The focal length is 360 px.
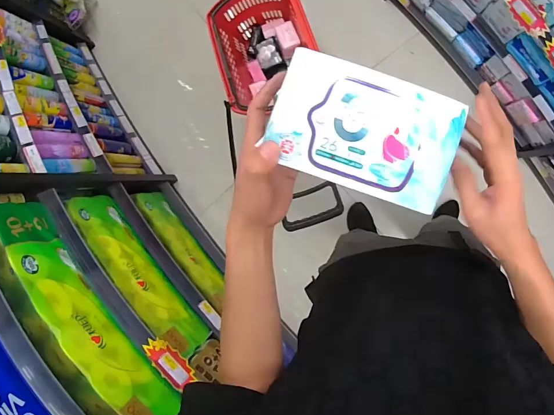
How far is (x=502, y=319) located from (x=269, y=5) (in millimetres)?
1268

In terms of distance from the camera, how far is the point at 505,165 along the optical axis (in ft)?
0.859

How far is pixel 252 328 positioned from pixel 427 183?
0.240 m

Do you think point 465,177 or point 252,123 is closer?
point 465,177

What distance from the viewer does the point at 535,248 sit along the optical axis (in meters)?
0.291

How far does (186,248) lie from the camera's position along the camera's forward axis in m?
1.263

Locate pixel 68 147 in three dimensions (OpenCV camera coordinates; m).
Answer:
(-0.691, -0.173, 1.006)

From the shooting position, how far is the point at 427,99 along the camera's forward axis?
0.261 meters

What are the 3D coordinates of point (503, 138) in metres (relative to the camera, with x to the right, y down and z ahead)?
(0.198, -0.061, 0.265)

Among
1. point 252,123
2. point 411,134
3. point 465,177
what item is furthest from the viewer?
point 252,123

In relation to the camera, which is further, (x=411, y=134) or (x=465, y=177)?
(x=465, y=177)

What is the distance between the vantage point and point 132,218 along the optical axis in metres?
1.127

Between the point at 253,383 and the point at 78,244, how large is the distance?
0.611 m

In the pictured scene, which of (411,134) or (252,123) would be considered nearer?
(411,134)

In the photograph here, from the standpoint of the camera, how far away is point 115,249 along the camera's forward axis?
36.09 inches

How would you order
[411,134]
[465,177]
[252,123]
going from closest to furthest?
[411,134] → [465,177] → [252,123]

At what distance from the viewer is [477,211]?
0.285m

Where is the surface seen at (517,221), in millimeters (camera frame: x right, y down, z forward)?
(218, 17, 273)

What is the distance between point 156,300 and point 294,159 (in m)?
0.794

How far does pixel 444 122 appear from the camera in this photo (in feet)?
0.855

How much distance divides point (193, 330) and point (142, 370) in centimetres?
28.5

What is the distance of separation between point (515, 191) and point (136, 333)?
2.547 ft

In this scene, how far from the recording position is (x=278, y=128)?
0.294 meters
